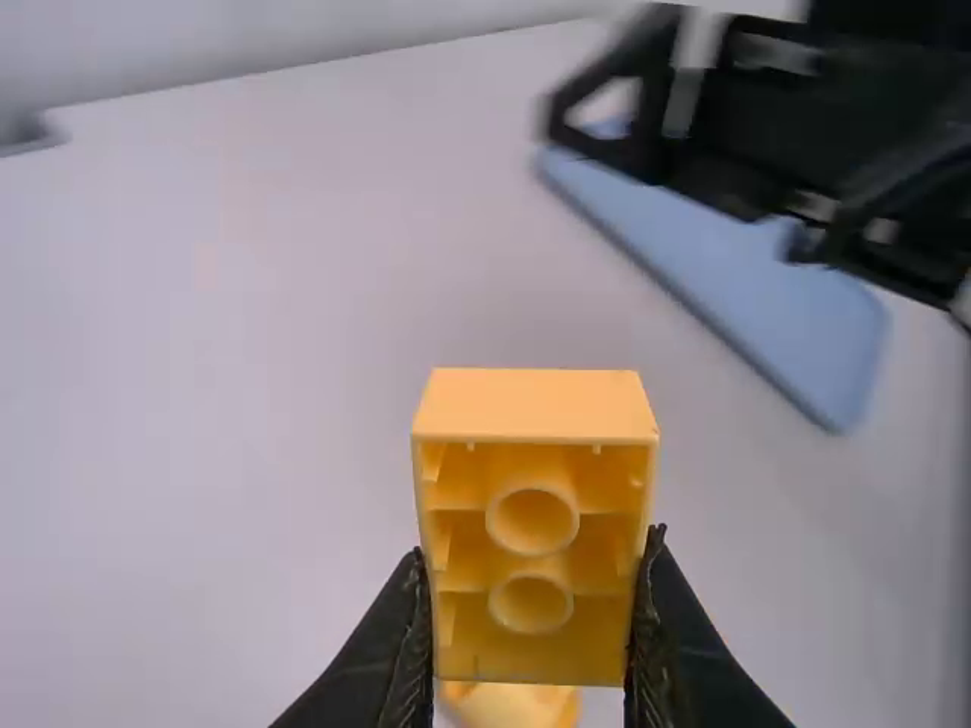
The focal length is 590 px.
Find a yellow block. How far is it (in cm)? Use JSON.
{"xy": [534, 461], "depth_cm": 7.7}
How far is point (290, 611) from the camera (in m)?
0.263
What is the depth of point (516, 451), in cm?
7.7
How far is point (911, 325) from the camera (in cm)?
70.0
